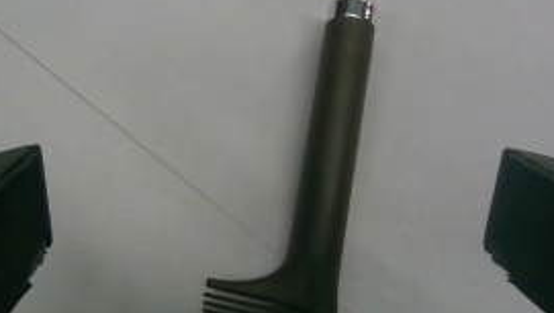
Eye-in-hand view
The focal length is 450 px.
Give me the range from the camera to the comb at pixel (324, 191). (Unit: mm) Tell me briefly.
It's 161 millimeters away.
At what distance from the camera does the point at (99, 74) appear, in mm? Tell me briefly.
It's about 179 millimeters away.
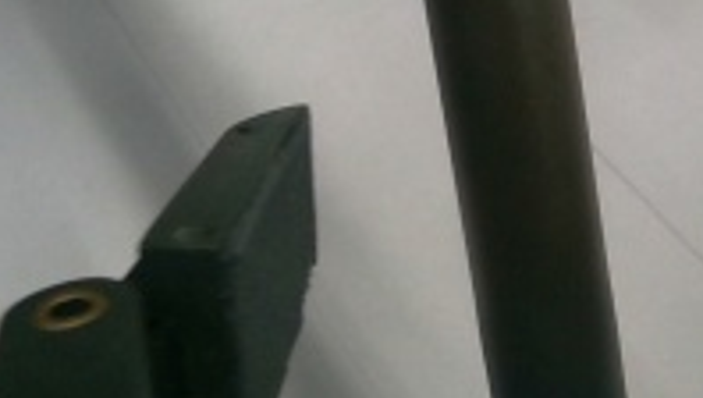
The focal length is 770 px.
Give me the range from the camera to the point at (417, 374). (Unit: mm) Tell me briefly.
It's 191 millimeters away.
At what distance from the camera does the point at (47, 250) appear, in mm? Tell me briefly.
It's about 207 millimeters away.
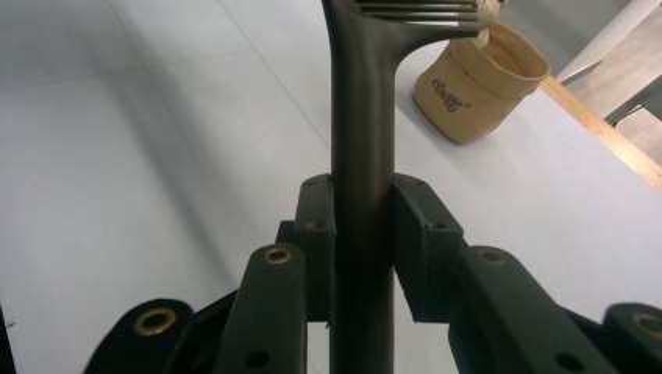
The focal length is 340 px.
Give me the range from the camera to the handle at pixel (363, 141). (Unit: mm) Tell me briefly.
It's 84 millimeters away.
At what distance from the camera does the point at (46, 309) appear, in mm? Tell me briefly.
It's about 158 millimeters away.
